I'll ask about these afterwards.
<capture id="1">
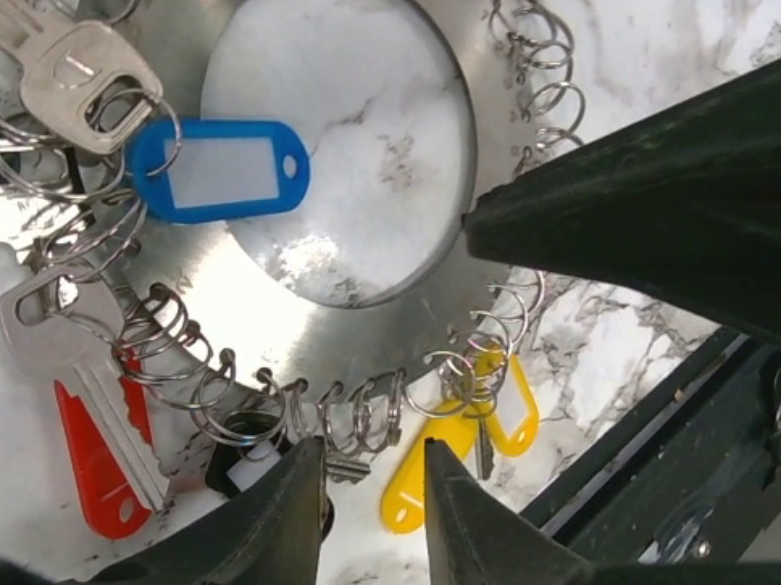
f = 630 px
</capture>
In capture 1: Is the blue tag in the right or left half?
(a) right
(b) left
b
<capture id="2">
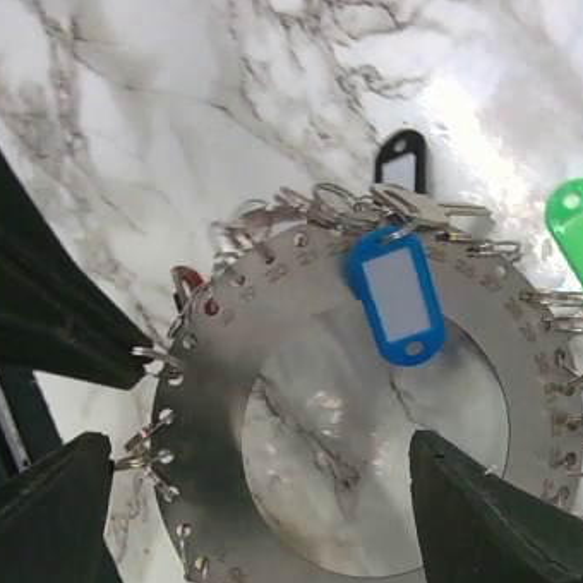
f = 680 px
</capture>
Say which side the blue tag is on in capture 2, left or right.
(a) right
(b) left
a
